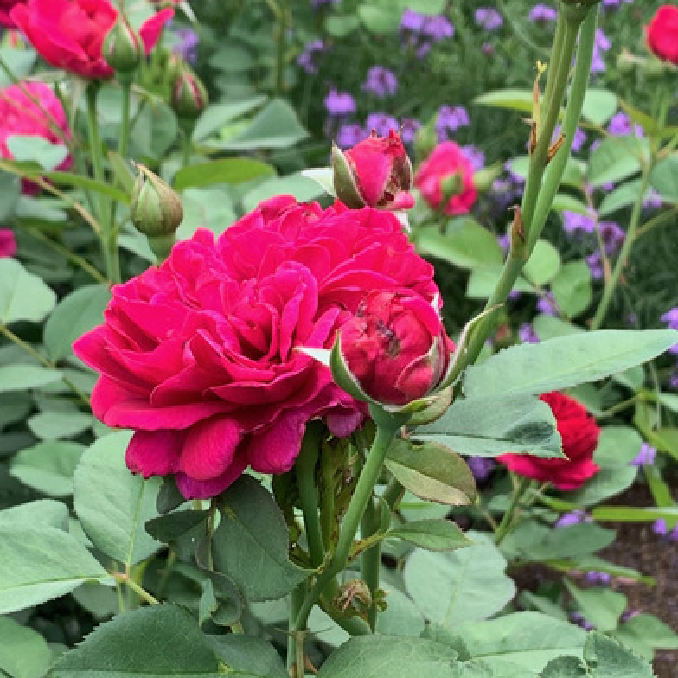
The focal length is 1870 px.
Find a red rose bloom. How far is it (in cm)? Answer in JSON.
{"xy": [244, 338], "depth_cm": 45.1}
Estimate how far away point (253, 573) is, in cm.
45.6
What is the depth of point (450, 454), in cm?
46.9
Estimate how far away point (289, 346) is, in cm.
44.7
